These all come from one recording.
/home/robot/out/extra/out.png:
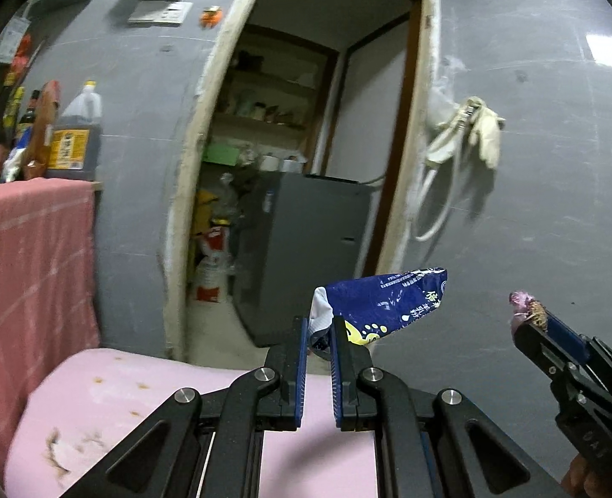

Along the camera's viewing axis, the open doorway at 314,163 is 187 centimeters out.
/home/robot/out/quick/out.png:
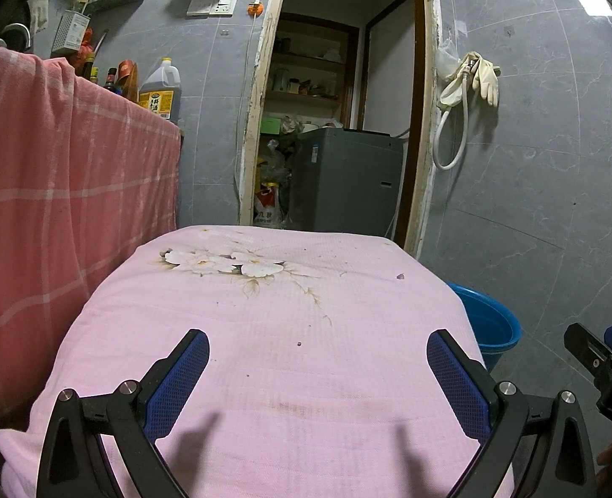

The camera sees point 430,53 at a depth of 80 centimeters.
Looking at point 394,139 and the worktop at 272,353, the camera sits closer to the worktop at 272,353.
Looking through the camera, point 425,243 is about 105 centimeters away.
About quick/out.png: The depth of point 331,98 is 194 centimeters.
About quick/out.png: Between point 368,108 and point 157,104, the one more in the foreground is point 157,104.
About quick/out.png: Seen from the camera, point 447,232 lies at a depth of 99 centimeters.
